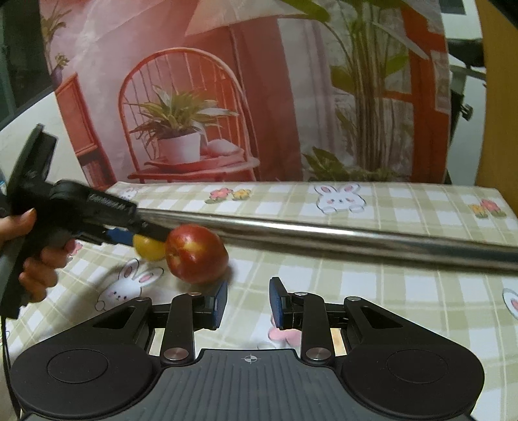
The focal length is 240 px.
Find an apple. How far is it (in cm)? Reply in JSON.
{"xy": [196, 254], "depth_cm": 23.2}
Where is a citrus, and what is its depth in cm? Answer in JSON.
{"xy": [147, 248], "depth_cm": 27.9}
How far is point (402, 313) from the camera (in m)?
0.18
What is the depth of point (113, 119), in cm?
65.9
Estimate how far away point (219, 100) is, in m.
0.55
